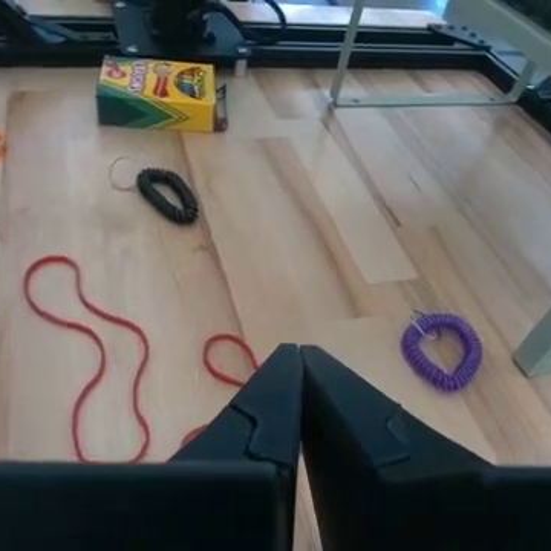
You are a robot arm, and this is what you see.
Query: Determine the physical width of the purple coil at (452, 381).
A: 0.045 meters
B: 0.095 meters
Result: A
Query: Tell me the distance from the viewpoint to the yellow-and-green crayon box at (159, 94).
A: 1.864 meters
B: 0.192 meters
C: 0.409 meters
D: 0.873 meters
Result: C
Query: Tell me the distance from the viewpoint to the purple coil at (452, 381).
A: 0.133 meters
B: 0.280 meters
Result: B
